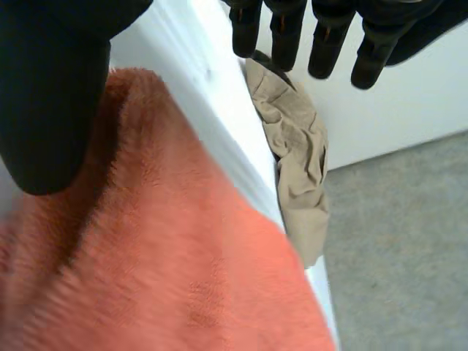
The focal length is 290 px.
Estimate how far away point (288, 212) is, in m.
0.462
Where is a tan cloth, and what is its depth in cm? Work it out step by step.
Pixel: (295, 131)
Opposite edges: (279, 77), (323, 244)
Apparent span = √((323 − 279)² + (244 − 77)²) = 173 px
Physical span ≈ 35.2 cm
Depth = focal length × physical span ÷ apparent span = 290 × 35.2 ÷ 173 = 59.0 cm
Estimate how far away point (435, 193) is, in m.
0.707
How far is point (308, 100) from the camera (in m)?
0.633
